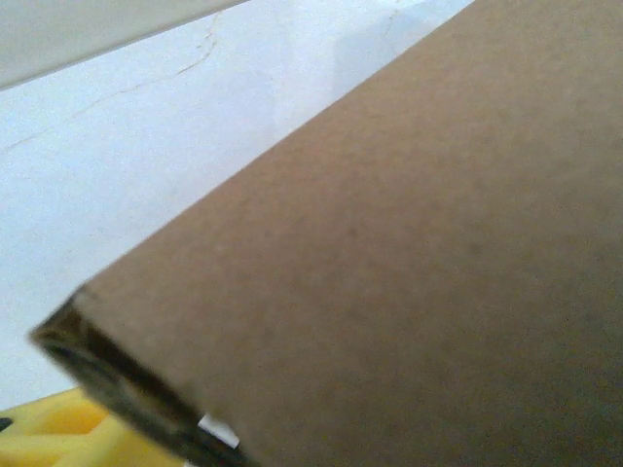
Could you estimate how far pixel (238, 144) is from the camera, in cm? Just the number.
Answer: 28.0
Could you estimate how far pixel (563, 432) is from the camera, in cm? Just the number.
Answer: 5.9
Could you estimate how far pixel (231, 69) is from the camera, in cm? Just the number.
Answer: 33.1
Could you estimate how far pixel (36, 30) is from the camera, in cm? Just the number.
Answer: 32.9
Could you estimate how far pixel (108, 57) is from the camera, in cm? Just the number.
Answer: 33.7
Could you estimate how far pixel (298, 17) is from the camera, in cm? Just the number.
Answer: 38.2
